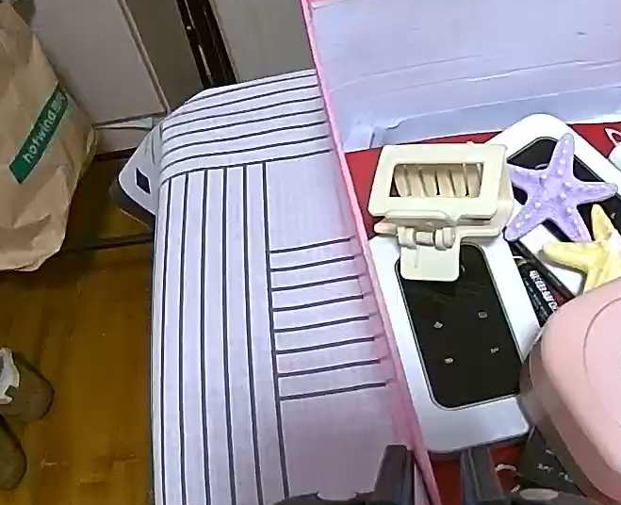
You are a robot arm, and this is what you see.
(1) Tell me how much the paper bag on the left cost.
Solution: I can't tell what the paper bag cost from a photo.
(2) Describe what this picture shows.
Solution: A pink-edged box holding white devices with black panels, a cream clip-like object, two starfish and a rounded pink item sits on a striped surface, with a brown paper bag and a wooden floor to the left.
(3) Please compare pixel (125, 366) and the yellow starfish at (600, 256) and say which is nearer to the camera. Tell me briefly.
Solution: It's the yellow starfish at (600, 256).
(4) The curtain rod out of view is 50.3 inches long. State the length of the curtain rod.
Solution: The curtain rod is 50.3 inches long.
